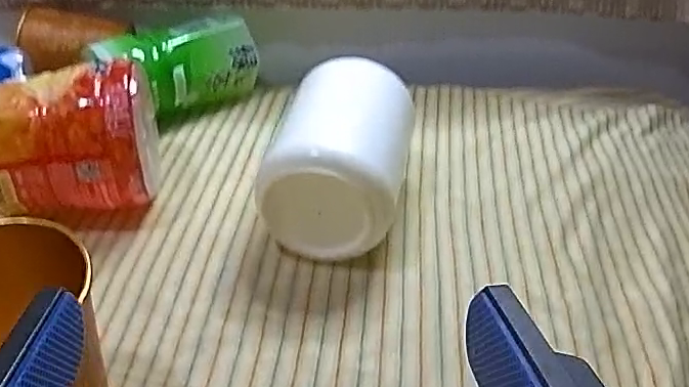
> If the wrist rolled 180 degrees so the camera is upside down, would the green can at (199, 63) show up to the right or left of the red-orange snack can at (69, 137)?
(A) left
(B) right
A
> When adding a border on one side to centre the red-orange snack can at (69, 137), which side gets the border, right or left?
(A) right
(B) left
B
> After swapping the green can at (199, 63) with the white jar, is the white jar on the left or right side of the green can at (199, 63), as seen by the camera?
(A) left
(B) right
A
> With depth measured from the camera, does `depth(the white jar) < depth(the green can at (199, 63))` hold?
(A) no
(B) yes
B
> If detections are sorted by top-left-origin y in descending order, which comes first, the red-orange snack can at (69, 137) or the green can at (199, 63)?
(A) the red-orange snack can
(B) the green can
A
